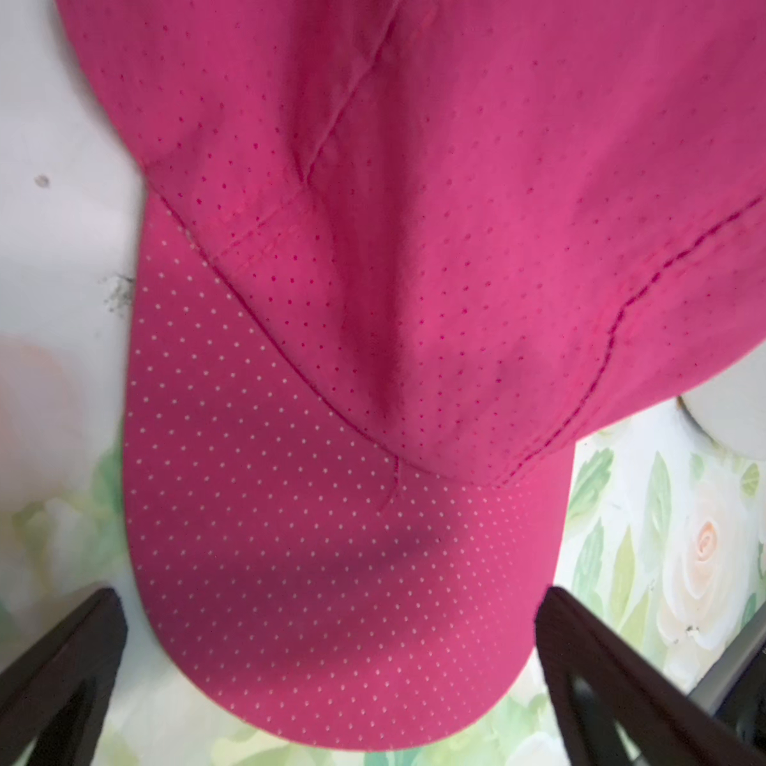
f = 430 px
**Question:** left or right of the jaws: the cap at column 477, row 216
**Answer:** right

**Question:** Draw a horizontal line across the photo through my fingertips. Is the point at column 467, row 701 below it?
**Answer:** yes

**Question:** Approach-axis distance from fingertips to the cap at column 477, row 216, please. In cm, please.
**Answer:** 2.4 cm

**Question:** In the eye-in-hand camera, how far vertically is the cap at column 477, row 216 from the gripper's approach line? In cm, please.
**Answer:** 7.5 cm up

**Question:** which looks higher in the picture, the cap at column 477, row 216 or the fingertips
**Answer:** the cap at column 477, row 216

